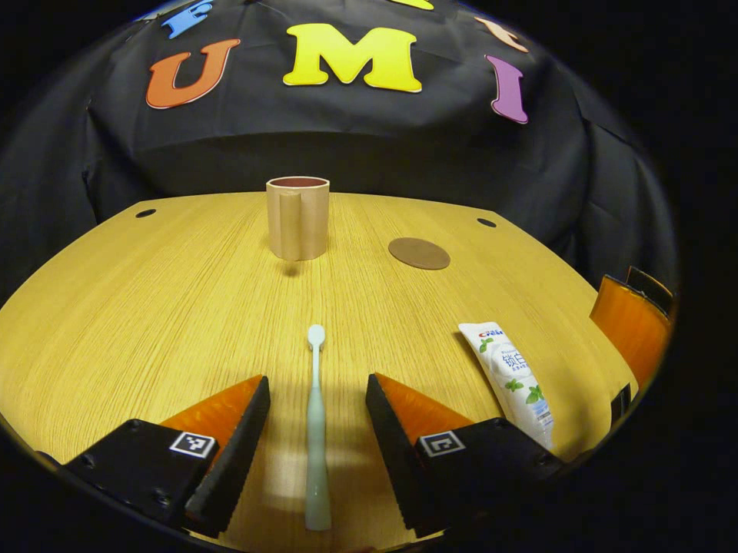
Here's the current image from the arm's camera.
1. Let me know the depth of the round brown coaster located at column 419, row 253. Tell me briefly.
Maybe 33.5 cm.
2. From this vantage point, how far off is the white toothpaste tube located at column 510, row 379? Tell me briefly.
Its depth is about 15.5 cm.
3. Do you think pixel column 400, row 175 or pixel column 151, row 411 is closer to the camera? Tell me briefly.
Pixel column 151, row 411.
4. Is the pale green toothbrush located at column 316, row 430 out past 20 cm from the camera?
no
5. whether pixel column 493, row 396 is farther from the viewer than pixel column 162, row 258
no
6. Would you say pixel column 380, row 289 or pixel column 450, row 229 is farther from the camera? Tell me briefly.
Pixel column 450, row 229.
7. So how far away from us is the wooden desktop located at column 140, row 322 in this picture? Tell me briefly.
About 14.7 cm.
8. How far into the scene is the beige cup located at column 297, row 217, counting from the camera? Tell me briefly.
I'd estimate 22.2 cm.
